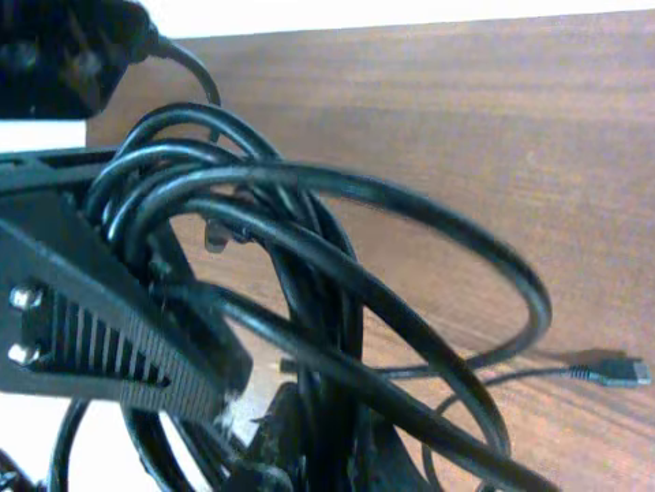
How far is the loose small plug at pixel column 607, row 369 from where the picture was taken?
approx. 33.2 centimeters

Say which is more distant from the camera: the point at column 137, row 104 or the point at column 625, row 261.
the point at column 137, row 104

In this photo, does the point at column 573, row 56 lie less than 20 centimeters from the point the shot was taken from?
nope

